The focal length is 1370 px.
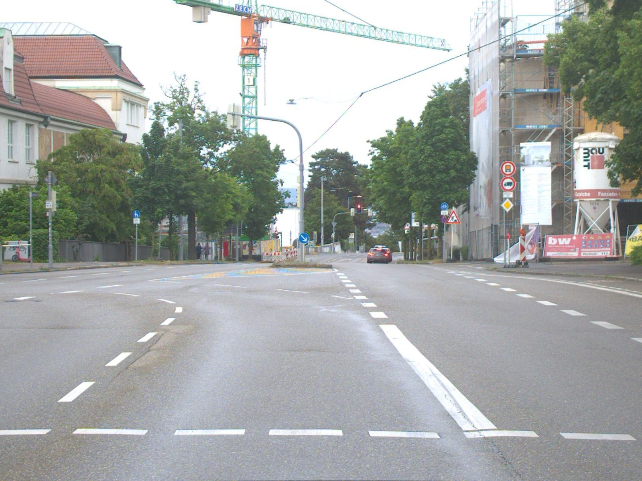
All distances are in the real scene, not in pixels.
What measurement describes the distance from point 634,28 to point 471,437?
121 ft

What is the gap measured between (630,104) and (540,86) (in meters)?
32.0

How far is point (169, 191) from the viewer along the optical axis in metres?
77.8

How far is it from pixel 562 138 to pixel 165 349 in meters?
62.3

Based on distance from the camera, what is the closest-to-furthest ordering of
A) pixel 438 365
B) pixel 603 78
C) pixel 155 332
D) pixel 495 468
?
pixel 495 468
pixel 438 365
pixel 155 332
pixel 603 78

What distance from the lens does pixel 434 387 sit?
1252cm

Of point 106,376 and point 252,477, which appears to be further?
point 106,376

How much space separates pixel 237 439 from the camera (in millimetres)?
9563

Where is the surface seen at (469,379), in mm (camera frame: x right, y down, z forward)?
(1443, 1342, 13348)

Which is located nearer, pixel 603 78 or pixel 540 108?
pixel 603 78

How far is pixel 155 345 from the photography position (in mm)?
16970

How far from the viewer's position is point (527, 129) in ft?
256

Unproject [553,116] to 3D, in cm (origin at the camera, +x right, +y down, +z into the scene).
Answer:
(1298, -687, 7664)

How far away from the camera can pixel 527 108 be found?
7798 cm

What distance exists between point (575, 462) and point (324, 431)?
2.00 meters

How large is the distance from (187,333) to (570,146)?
59.6 meters

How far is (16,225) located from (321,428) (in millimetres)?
59147

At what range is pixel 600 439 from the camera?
391 inches

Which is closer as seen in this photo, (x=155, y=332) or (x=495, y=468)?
(x=495, y=468)

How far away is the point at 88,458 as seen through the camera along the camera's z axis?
28.8 ft

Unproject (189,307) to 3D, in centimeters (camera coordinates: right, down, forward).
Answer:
(-236, 119, 2462)

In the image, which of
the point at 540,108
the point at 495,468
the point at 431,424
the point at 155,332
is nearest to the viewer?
the point at 495,468

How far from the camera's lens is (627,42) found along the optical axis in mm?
46239
